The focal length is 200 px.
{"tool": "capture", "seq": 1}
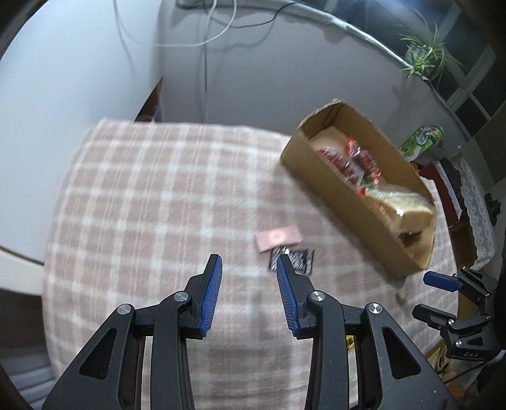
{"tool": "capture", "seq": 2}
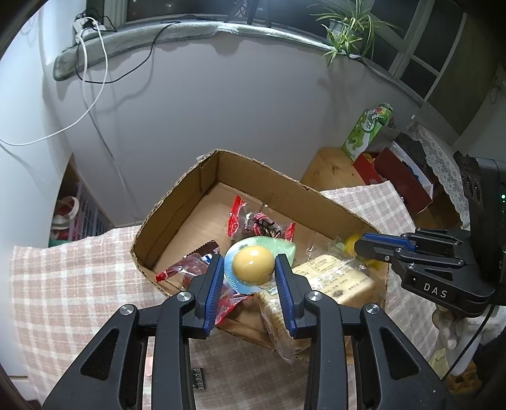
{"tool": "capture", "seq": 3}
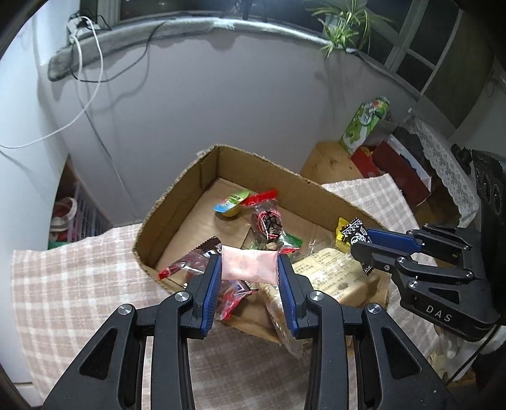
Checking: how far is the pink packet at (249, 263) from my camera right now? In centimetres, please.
11.9 centimeters
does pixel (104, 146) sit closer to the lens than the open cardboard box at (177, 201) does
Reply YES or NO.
NO
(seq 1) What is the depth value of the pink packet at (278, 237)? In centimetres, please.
20.5 centimeters
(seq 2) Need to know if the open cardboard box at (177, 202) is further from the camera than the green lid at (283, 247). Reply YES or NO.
YES
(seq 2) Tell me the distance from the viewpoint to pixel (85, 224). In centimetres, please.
51.8 centimeters
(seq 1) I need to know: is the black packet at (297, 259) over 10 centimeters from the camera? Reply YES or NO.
YES
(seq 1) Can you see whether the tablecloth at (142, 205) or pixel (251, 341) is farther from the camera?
the tablecloth at (142, 205)
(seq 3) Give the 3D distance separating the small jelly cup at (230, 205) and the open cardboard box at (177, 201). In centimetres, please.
6.0 centimeters
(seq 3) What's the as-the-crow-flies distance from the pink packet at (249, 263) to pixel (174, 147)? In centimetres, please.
57.5 centimeters
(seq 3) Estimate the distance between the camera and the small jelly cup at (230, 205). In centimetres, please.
21.9 centimeters
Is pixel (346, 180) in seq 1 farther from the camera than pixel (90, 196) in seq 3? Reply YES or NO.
NO
